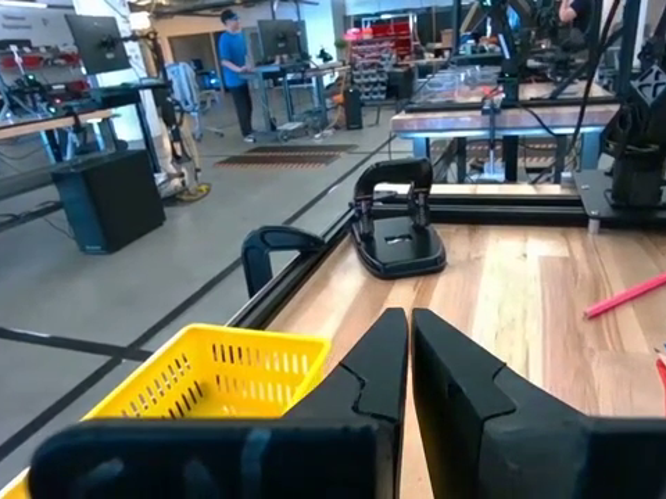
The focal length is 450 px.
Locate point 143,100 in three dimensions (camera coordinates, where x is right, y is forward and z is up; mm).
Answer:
(-1637, 4065, 1298)

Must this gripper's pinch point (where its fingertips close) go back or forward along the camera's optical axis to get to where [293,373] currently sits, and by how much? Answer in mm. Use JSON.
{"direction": "forward", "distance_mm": 198}

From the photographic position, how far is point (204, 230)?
129.06 inches

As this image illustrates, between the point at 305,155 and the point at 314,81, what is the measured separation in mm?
1008

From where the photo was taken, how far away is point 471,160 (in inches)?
107.22

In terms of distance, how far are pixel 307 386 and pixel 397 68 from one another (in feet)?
17.735

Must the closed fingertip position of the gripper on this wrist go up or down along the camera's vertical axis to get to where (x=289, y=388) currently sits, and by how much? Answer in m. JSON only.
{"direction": "down", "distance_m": 0.076}

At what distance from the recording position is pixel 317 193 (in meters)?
3.777

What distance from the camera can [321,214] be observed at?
3.265m

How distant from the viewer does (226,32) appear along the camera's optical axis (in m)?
4.871

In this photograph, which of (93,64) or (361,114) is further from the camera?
(361,114)

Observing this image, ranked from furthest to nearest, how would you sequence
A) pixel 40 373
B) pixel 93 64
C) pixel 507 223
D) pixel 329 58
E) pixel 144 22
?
pixel 329 58 → pixel 144 22 → pixel 93 64 → pixel 40 373 → pixel 507 223

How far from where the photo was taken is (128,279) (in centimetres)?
265.8

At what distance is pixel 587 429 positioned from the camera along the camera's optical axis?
0.113ft

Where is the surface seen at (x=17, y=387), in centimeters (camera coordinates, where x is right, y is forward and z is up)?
(-122.3, 184.6, -53.9)

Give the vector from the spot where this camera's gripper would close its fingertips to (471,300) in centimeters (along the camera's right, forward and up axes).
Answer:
(11.3, 31.2, -2.9)

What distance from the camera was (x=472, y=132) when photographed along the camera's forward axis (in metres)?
1.532

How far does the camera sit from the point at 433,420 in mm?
78

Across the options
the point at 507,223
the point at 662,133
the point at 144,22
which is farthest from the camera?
the point at 144,22

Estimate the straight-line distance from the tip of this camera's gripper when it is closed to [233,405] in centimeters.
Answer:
25.5

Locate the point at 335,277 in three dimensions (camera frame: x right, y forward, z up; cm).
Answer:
(0.3, 49.7, -3.1)

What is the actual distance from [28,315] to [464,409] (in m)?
2.842

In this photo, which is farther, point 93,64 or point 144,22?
point 144,22

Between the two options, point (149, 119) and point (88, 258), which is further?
point (149, 119)

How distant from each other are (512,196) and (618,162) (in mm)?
141

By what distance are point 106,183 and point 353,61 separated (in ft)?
10.753

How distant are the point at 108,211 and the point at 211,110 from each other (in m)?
3.246
